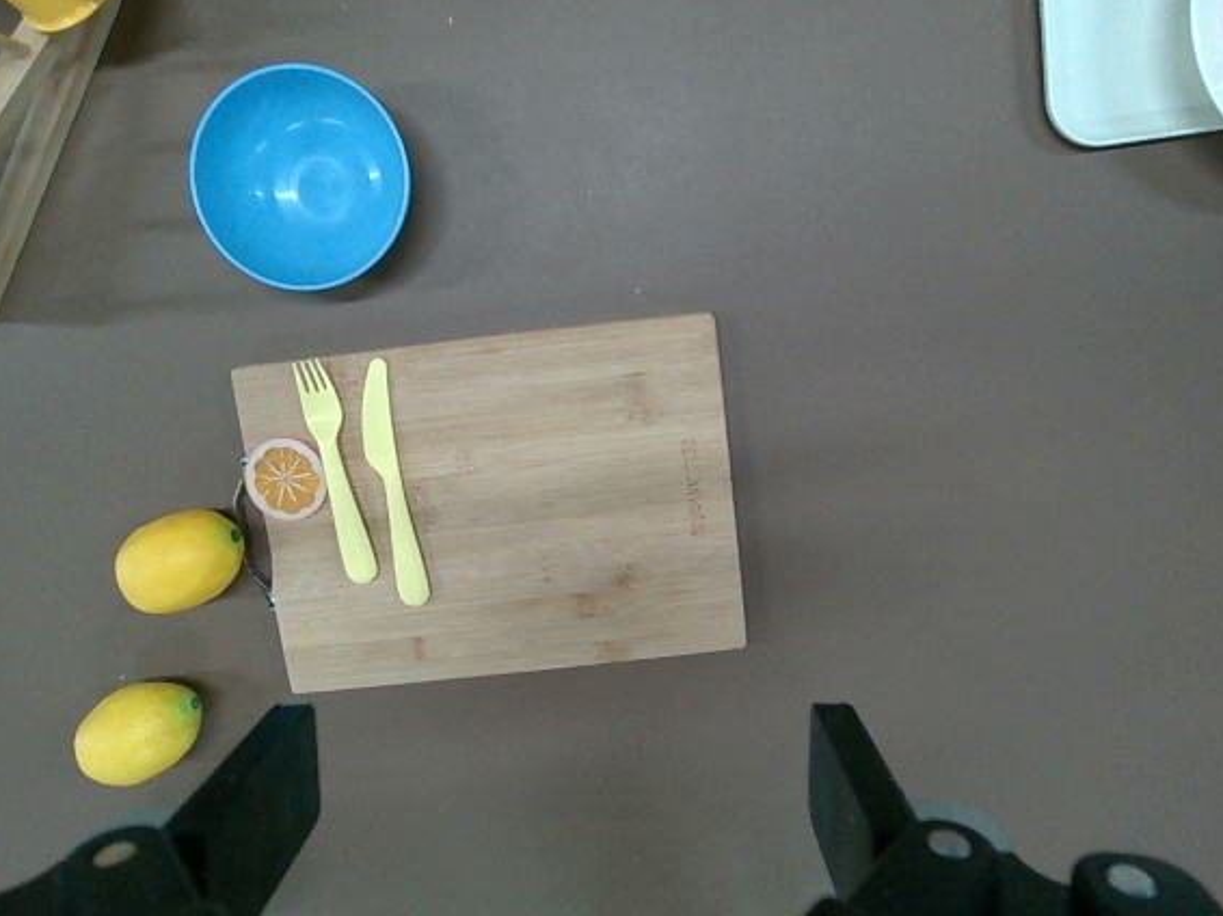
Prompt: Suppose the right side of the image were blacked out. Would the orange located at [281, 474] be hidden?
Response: no

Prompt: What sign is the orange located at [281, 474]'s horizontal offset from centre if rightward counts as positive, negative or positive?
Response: negative

